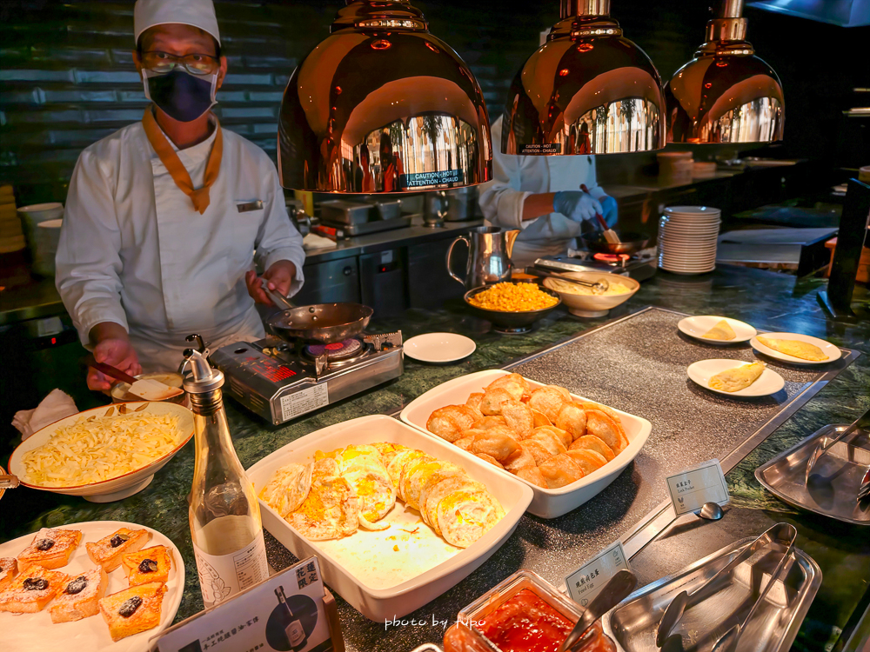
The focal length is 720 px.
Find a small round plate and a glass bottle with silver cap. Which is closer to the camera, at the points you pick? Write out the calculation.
Small round plate: at (721, 365), depth ≈ 142.6 cm
Glass bottle with silver cap: at (221, 495), depth ≈ 77.5 cm
Depths: 77.5 < 142.6
Answer: glass bottle with silver cap
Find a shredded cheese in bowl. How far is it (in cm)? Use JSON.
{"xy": [102, 449], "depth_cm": 103.2}
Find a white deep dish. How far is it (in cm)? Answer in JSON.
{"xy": [375, 550], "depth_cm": 91.4}
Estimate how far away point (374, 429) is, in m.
1.130
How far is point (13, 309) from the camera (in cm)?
194.1
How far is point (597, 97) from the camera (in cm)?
98.1
